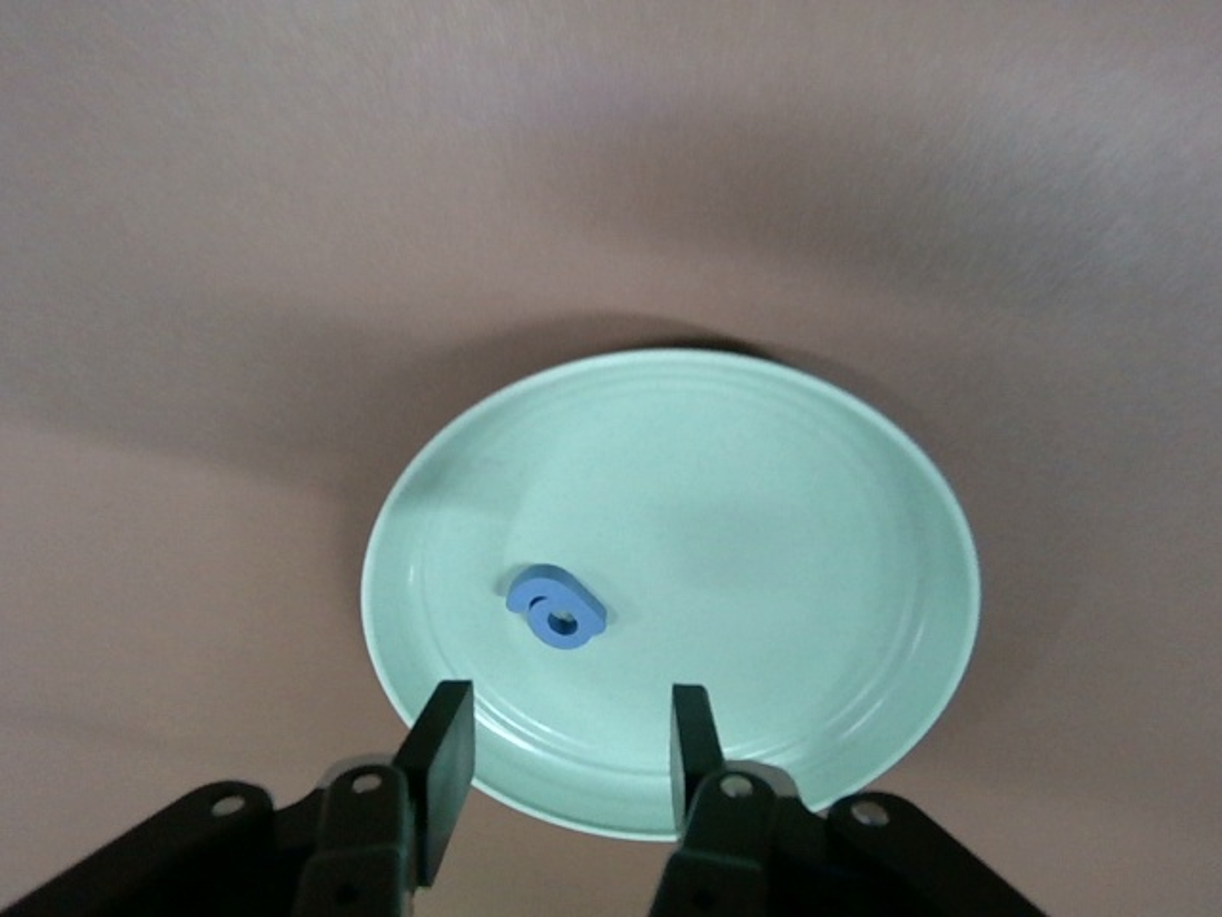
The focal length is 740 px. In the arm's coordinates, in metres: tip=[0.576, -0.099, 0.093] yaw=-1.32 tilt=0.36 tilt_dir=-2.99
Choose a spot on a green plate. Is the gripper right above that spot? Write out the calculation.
Green plate: at (842, 556)
Going straight down, the gripper lands at: (595, 526)
Gap right in the image ≈ 0.084 m
Gap up in the image ≈ -0.011 m
Image right, in the arm's axes = (cos(yaw), sin(yaw)) = (cos(-1.32), sin(-1.32)) = (0.248, -0.969)
Image up, in the arm's axes = (-sin(yaw), cos(yaw)) = (0.969, 0.248)
Move = gap right × image right + gap up × image up = 0.084 × (0.248, -0.969) + (-0.011) × (0.969, 0.248) = (0.010, -0.084) m
Goal = tip + move = (0.576, -0.099) + (0.010, -0.084) = (0.586, -0.183) m
Distance to move = √(0.010² + (-0.084)²) = 0.085 m
Lined up (within 0.02 m)? 0.085 ≥ 0.02, so no
